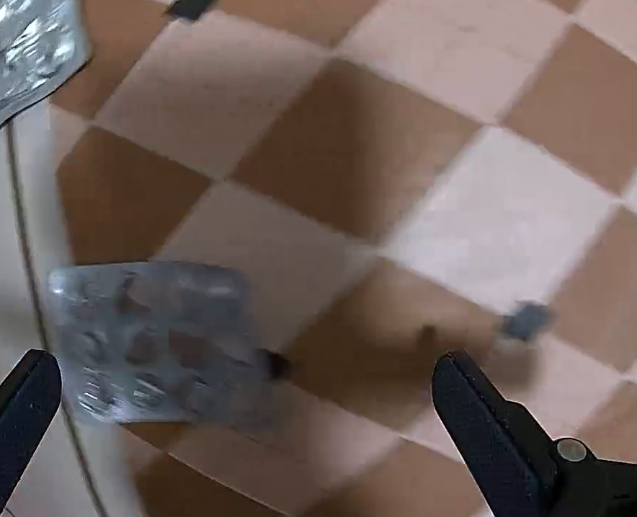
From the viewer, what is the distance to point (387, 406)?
137 mm

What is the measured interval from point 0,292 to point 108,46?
0.359ft

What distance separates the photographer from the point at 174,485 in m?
0.147

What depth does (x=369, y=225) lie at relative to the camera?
0.438 feet

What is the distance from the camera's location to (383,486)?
13.9cm

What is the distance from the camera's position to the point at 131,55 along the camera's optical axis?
136mm

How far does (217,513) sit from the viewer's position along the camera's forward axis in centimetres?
14.6

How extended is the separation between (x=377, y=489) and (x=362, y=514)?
0.012 m

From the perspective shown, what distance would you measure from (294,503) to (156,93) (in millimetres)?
153

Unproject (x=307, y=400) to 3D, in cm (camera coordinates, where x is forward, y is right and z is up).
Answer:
(13.9, -0.3, -4.6)

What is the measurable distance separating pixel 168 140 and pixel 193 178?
0.64 inches

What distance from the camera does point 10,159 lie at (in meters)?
0.142

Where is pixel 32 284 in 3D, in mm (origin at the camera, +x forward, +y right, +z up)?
(145, -109, -12)

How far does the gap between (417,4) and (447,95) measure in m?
0.033

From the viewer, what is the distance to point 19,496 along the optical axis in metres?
0.150

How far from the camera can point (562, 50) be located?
4.80 inches

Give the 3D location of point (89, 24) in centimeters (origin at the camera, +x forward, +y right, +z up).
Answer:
(13.6, -8.5, 9.0)

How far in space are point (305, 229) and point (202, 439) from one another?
3.23 inches
